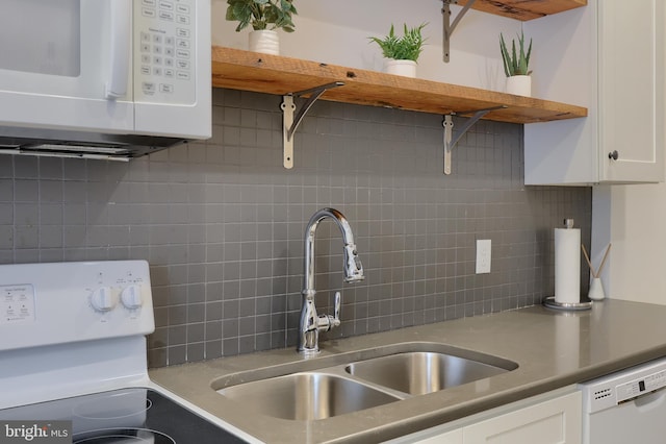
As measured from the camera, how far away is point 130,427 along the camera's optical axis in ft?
3.71

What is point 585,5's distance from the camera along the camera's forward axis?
2.14 meters

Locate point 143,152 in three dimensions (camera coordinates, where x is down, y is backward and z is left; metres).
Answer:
(-0.15, -1.35, 0.40)

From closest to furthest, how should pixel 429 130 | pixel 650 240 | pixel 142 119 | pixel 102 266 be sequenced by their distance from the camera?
pixel 142 119
pixel 102 266
pixel 429 130
pixel 650 240

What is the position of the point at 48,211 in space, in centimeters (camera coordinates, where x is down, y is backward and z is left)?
(-2, -132, 59)

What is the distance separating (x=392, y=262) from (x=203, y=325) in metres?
0.64

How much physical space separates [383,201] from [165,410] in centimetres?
94

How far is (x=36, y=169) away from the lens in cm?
130

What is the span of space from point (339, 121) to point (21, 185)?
86 cm

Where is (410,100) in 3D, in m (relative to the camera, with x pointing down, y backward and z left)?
(-0.35, -1.81, -0.22)

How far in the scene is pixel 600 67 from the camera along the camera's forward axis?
2.11 metres

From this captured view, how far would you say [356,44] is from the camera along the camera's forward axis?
1.87 m

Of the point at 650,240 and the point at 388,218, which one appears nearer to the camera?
the point at 388,218

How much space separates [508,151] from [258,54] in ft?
4.05

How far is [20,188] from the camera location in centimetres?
128

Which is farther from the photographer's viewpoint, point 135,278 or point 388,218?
point 388,218

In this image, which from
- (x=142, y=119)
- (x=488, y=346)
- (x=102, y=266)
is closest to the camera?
(x=142, y=119)

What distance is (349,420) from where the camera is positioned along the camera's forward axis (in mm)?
1133

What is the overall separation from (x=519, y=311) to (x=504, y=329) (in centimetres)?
36

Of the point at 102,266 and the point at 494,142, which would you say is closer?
the point at 102,266

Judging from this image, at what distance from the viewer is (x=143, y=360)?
1370 mm

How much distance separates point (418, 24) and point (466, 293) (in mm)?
901

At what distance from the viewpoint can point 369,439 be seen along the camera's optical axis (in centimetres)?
109
